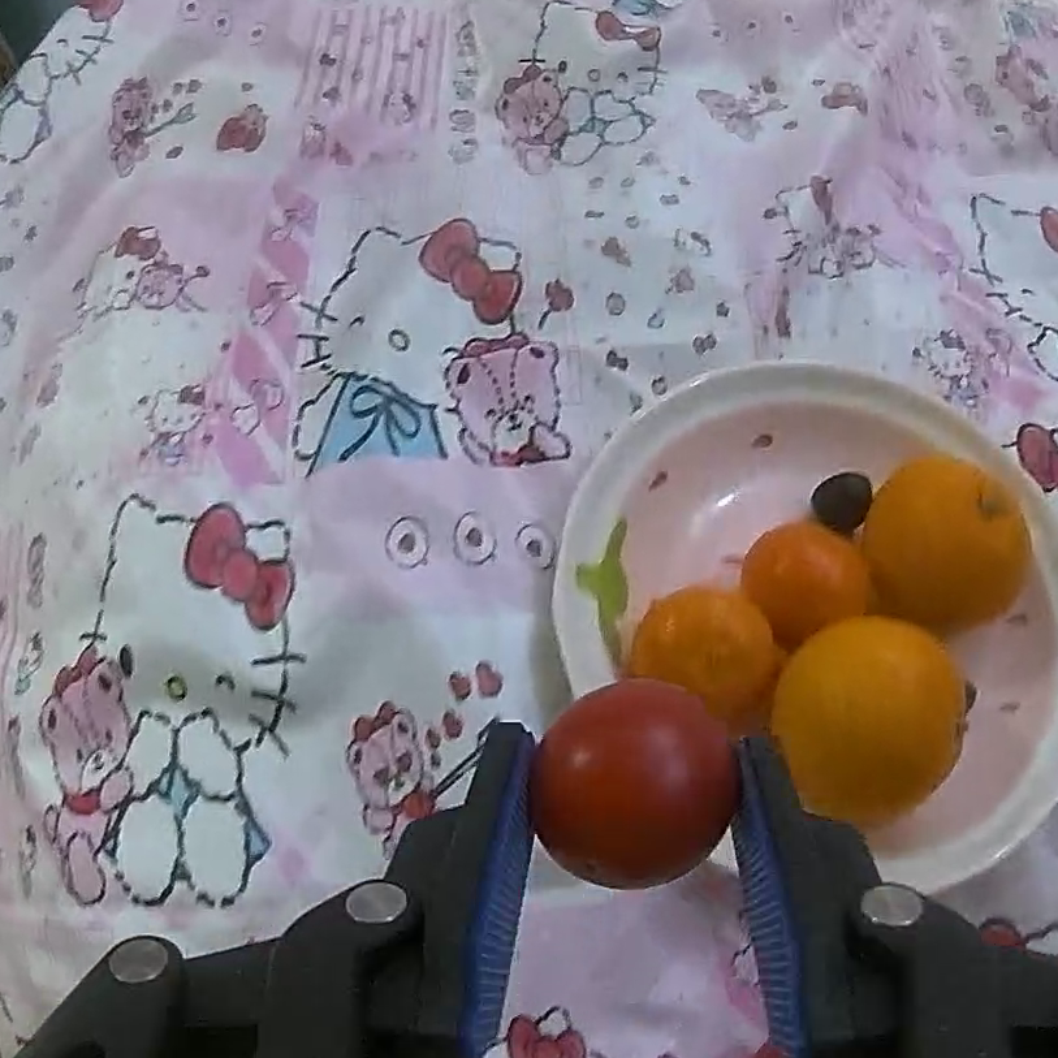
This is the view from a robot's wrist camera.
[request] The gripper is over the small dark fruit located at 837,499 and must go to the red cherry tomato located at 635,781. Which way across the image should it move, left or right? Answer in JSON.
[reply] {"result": "left"}
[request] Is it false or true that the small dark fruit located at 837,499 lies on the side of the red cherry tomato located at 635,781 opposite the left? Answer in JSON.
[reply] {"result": "true"}
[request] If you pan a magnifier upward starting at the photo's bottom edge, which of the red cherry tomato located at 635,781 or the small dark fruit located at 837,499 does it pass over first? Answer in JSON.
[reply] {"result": "the red cherry tomato"}
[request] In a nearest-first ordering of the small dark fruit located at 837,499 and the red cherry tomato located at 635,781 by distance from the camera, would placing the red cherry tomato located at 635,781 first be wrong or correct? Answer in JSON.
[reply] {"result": "correct"}
